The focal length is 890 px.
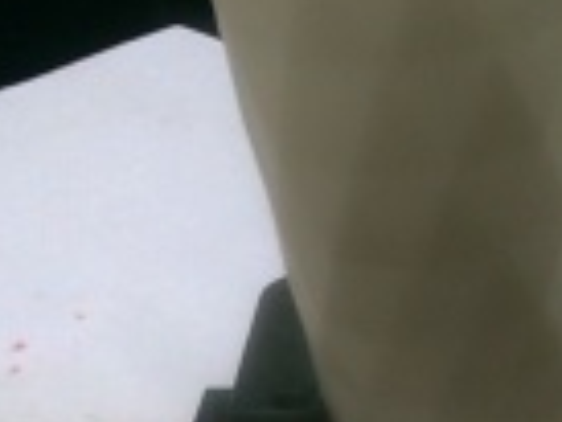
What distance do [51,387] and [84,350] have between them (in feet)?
0.064

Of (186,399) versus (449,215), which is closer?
(449,215)

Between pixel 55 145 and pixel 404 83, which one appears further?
pixel 55 145

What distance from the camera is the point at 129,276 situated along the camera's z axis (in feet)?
1.127

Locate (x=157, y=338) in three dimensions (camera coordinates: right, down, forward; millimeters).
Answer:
(-42, 44, 311)

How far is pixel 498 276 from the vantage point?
0.199 feet

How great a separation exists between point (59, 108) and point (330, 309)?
1.382 feet

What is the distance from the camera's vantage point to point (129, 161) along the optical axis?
16.54 inches

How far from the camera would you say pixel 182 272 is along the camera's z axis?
1.127 feet

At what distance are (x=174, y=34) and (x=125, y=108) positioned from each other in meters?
0.095

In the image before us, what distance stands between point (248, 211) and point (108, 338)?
92mm

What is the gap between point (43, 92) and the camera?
0.486 m

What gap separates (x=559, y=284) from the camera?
0.208 ft

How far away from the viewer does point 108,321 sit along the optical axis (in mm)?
320

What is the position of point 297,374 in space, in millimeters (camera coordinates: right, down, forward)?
(2, 15, 82)

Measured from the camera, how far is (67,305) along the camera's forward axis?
33.1cm

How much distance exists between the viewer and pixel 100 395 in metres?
0.289

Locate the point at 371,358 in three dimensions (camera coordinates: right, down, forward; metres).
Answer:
(0.007, 0.011, 0.068)

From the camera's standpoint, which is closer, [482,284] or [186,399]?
[482,284]

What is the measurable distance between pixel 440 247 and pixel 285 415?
24mm

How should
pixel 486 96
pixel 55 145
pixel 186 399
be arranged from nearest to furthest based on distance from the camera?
pixel 486 96, pixel 186 399, pixel 55 145

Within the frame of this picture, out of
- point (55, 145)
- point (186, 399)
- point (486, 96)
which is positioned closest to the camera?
point (486, 96)
